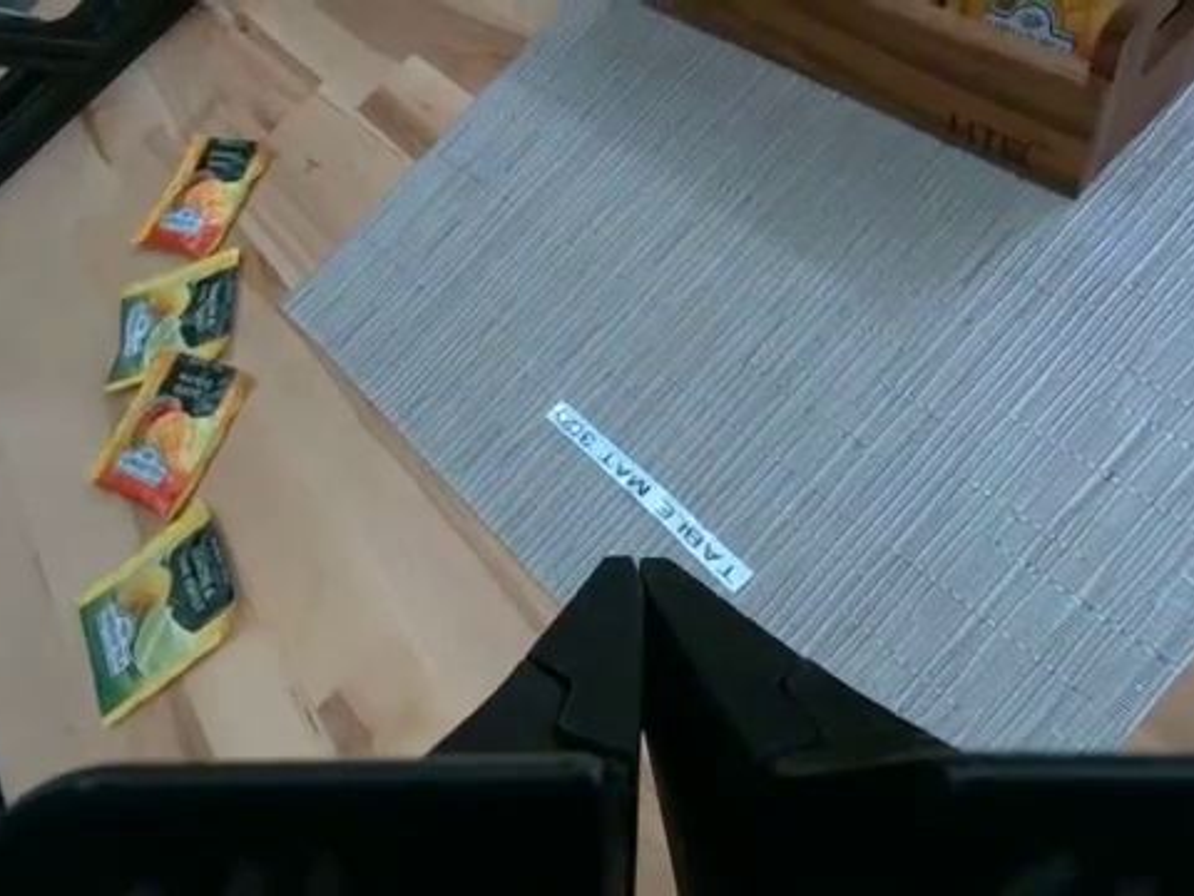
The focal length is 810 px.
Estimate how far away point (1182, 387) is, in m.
0.23
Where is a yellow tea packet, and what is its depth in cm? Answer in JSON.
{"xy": [177, 307], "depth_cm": 41.6}
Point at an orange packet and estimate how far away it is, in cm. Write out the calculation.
Location: (162, 446)
Edge pixels: (132, 498), (209, 362)
Apparent size = √((209 - 132)² + (498 - 362)²) = 156 px
Physical size ≈ 7.3 cm
Depth = focal length × physical size / apparent size = 810 × 7.3 / 156 = 37.9 cm
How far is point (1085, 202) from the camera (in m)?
0.26
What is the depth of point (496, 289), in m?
0.34
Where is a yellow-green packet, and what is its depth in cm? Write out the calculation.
Location: (155, 611)
Edge pixels: (92, 668), (228, 555)
Apparent size = √((228 - 92)² + (668 - 555)²) = 177 px
Physical size ≈ 7.8 cm
Depth = focal length × physical size / apparent size = 810 × 7.8 / 177 = 35.7 cm
